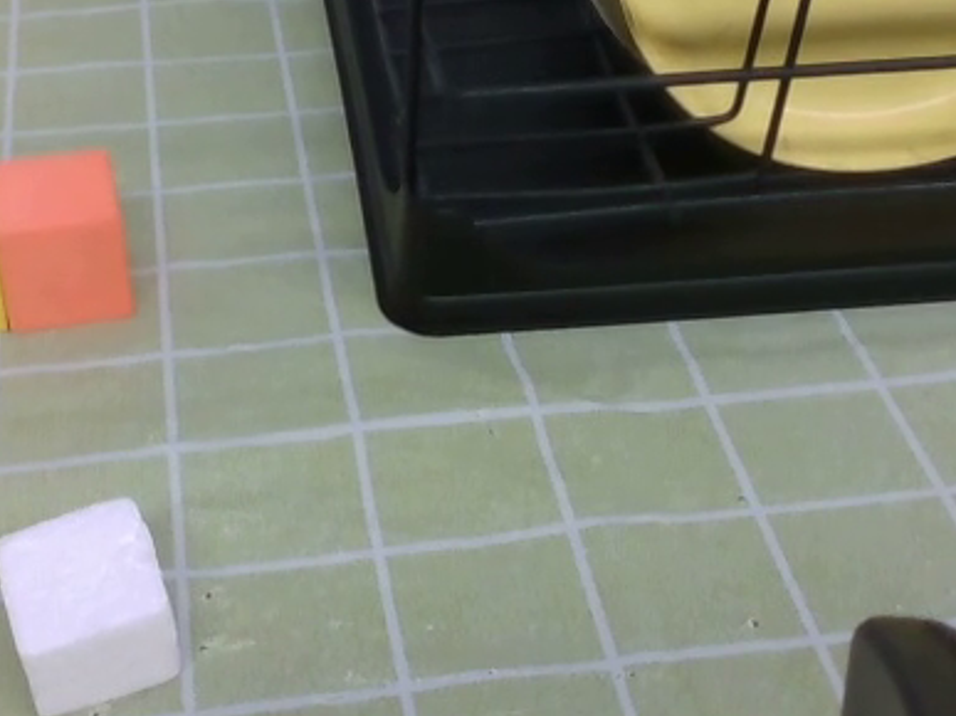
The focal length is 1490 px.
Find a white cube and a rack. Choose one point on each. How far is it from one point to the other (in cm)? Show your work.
White cube: pixel (95, 630), depth: about 34.5 cm
Rack: pixel (539, 186), depth: about 48.5 cm
Difference across the image: about 16.7 cm
Depth difference = 48.5 - 34.5 = 14.0 cm
Straight-line distance = sqrt(difference across the image^2 + depth difference^2) = sqrt(16.7^2 + 14.0^2) = 21.8 cm
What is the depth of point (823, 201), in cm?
46.0
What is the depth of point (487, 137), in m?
0.504
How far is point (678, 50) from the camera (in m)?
0.484
